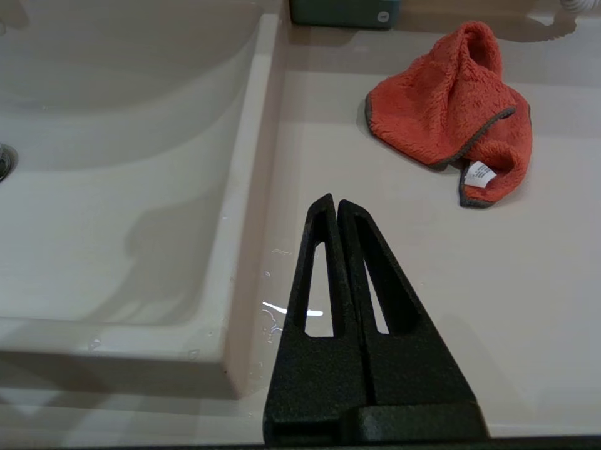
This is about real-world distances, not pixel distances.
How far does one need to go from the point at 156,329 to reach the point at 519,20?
1.501 feet

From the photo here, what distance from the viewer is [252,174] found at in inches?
9.62

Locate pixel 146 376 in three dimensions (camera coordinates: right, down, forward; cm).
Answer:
(-7.7, 7.6, 20.1)

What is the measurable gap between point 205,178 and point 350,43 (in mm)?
202

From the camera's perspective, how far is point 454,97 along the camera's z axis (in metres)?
0.29

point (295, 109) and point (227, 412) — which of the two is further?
point (295, 109)

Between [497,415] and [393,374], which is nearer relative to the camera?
[393,374]

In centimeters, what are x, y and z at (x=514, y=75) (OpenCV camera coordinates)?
(19.9, -13.9, 36.7)

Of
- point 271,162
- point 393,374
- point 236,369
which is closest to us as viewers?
point 393,374

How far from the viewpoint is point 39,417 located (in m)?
0.23

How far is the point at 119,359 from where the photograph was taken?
0.608 ft

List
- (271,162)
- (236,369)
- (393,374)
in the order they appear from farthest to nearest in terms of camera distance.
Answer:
(271,162) > (236,369) > (393,374)

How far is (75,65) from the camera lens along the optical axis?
0.40 m

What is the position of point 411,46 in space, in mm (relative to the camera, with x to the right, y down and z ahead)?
(109, -175, 391)

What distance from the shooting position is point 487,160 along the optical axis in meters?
0.29

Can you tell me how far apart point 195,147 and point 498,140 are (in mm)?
238

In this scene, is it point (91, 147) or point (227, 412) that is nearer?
point (227, 412)

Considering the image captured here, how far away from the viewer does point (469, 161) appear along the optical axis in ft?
0.98

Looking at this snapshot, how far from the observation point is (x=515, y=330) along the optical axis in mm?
238

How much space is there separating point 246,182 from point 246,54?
0.15 meters

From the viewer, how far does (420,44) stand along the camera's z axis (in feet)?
1.29

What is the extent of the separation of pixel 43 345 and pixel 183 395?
75 millimetres

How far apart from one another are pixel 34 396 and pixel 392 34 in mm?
415
